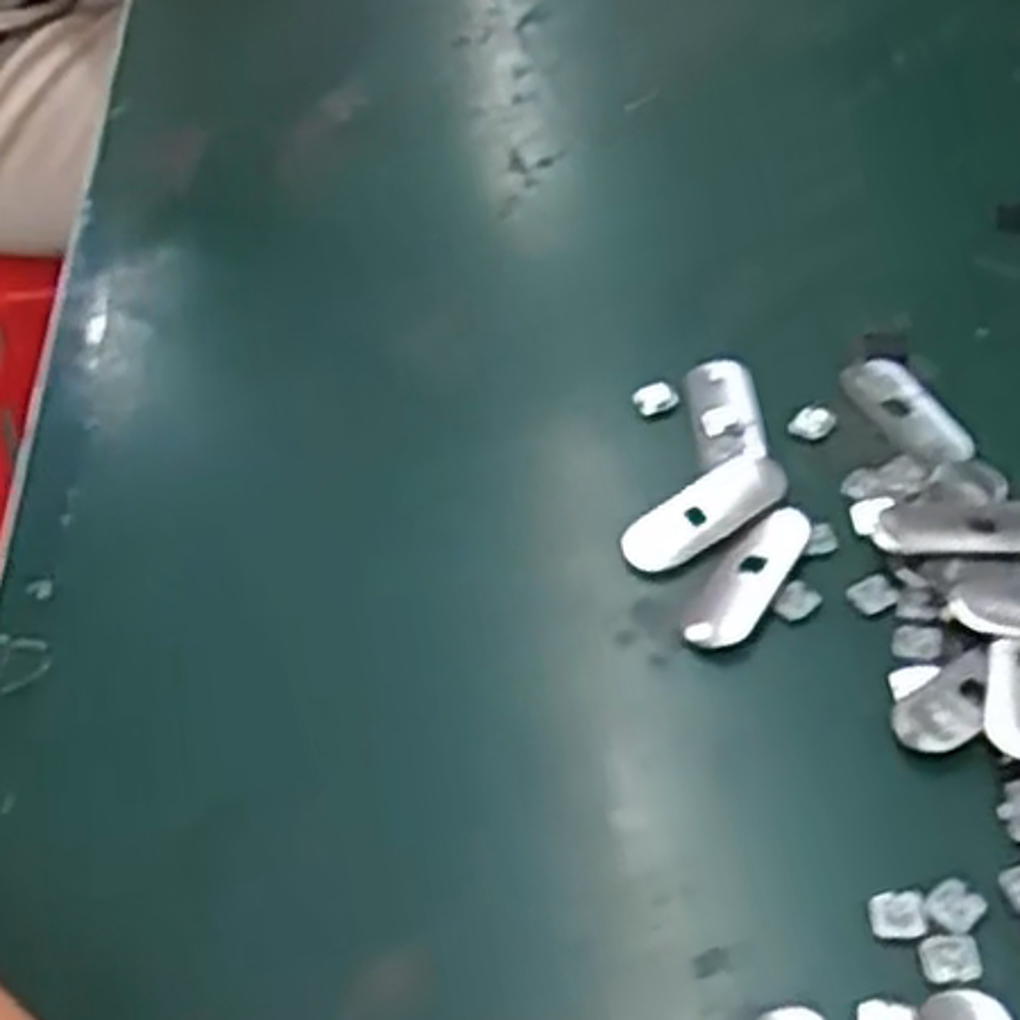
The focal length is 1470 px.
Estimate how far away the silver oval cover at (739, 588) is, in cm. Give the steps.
Endpoints: (795, 507), (699, 650)
Real span: about 4.6 cm
Span in pixels = sqrt((795 - 699)^2 + (650 - 507)^2) = 172 px
Depth = focal length * real span / span in pixels = 1470 * 4.6 / 172 = 39.3 cm
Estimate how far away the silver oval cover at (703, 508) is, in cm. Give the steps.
Endpoints: (628, 565), (777, 463)
Real span: about 5.1 cm
Span in pixels = sqrt((777 - 628)^2 + (565 - 463)^2) = 181 px
Depth = focal length * real span / span in pixels = 1470 * 5.1 / 181 = 41.4 cm
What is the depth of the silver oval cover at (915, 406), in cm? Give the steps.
Endpoints: (859, 360), (954, 464)
Real span: about 4.2 cm
Span in pixels = sqrt((954 - 859)^2 + (464 - 360)^2) = 141 px
Depth = focal length * real span / span in pixels = 1470 * 4.2 / 141 = 43.8 cm
